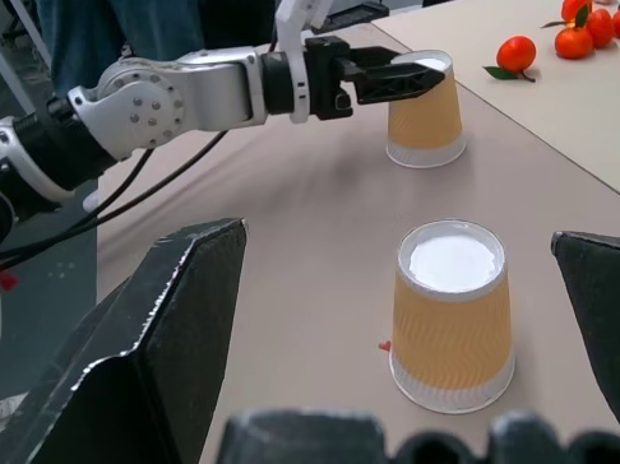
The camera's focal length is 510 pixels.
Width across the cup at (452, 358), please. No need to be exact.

Maybe 6 cm.

